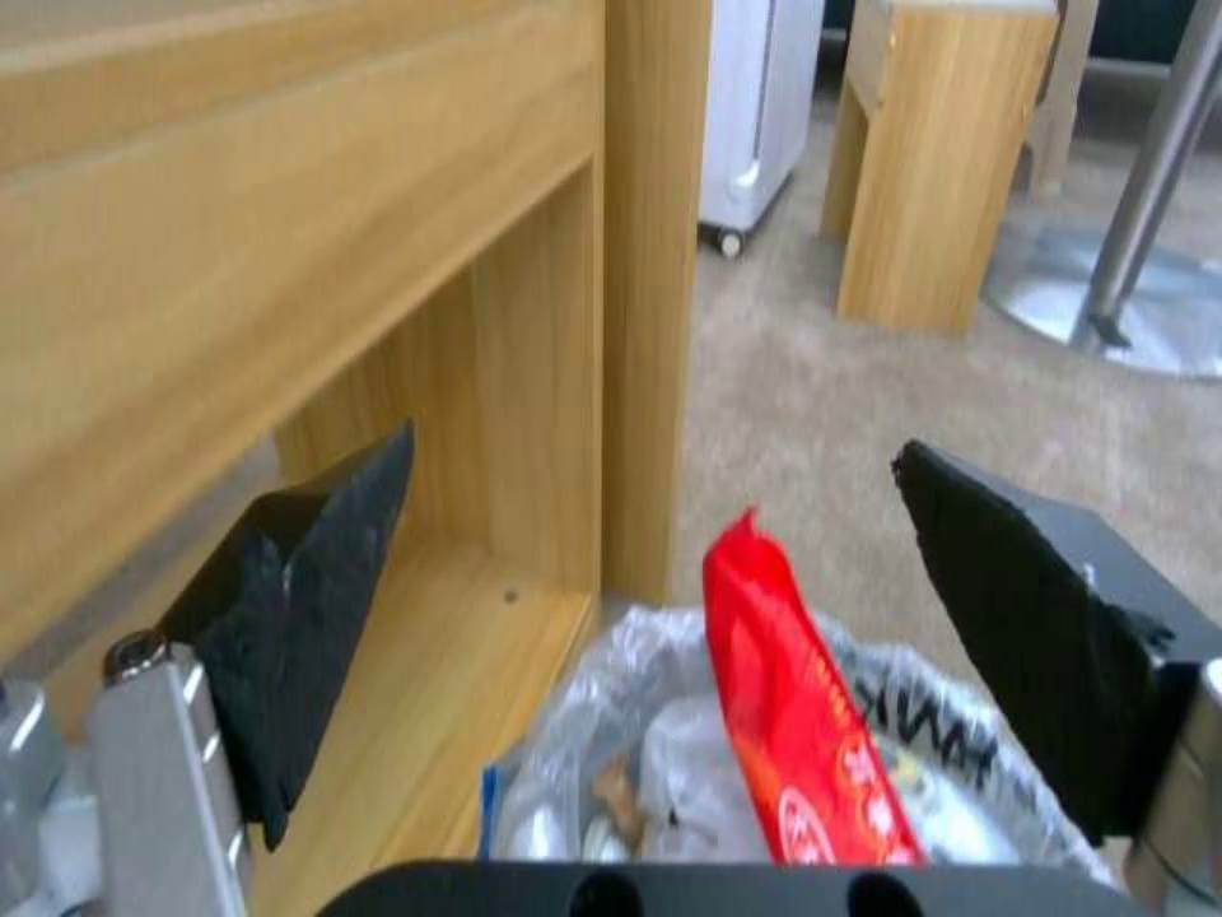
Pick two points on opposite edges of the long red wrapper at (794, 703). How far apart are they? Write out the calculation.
Real size ~ 5.8 cm
Edges: (728, 734), (844, 681)
Apparent size = sqrt((844 - 728)**2 + (734 - 681)**2) = 128 px
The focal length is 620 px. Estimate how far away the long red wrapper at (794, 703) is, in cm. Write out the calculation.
Depth = focal length * real size / apparent size = 620 * 5.8 / 128 = 28.1 cm
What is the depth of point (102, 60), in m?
0.173
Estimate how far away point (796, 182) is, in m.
1.743
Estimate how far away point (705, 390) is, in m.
1.049
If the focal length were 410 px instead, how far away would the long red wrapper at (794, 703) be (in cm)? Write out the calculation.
Depth = focal length * real size / apparent size = 410 * 5.8 / 128 = 18.6 cm
